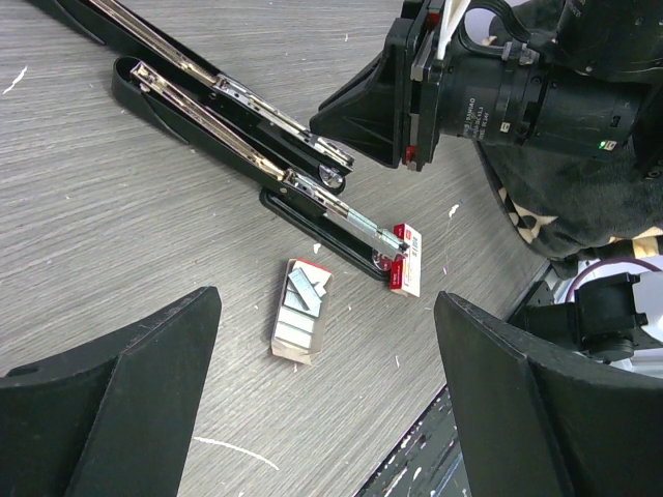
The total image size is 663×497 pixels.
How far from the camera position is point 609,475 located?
0.199 feet

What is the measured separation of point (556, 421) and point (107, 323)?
0.827 ft

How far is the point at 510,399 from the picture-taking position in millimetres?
87

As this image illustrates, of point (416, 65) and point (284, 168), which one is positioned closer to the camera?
point (416, 65)

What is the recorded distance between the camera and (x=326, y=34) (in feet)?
1.490

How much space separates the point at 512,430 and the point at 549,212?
0.546 metres

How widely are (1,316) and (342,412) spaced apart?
24.4 cm

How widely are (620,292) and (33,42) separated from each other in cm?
57.1

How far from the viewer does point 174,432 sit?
0.107m

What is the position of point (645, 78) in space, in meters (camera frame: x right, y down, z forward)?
(0.154, -0.085, 0.198)

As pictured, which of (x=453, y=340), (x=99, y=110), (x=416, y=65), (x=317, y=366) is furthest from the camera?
(x=317, y=366)

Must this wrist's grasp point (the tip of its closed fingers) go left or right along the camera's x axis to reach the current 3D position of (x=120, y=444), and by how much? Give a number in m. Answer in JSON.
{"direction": "left", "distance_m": 0.039}

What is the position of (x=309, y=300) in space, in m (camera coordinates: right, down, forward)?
(-0.019, 0.042, 0.335)

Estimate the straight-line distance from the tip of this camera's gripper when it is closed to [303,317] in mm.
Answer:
186

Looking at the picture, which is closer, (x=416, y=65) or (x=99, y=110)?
(x=416, y=65)

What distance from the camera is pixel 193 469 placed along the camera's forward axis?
0.256 meters

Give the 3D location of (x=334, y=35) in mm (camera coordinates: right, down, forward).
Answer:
(2, -245, 462)

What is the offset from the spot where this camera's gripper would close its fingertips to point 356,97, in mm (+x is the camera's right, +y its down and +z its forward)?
(19, -119, 123)

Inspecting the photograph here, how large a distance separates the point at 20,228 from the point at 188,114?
0.417 feet

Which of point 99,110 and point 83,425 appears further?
point 99,110

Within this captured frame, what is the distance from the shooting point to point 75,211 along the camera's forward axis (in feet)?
0.829

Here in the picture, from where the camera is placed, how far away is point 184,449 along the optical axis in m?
0.115

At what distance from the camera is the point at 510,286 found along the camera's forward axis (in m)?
0.561

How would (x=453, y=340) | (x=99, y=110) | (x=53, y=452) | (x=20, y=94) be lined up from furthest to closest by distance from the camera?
1. (x=99, y=110)
2. (x=20, y=94)
3. (x=453, y=340)
4. (x=53, y=452)

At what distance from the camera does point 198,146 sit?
0.318 meters

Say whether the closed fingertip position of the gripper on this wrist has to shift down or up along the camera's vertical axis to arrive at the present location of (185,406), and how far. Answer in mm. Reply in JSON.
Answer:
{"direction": "down", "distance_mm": 28}

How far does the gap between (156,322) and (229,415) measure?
0.201 metres
